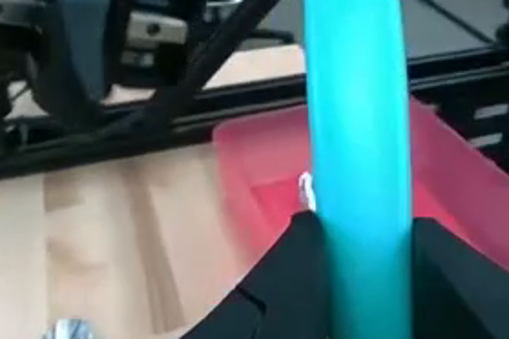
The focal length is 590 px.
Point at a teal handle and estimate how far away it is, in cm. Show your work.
Location: (354, 44)
Edges: (317, 203), (412, 199)
Size in the image = sqrt((412 - 317)**2 + (203 - 199)**2) = 95 px
Real size ~ 1.7 cm
Distance from the camera = focal length * real size / size in the image = 590 * 1.7 / 95 = 10.6 cm
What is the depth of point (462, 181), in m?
0.48
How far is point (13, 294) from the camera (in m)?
0.42
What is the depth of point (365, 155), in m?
0.10
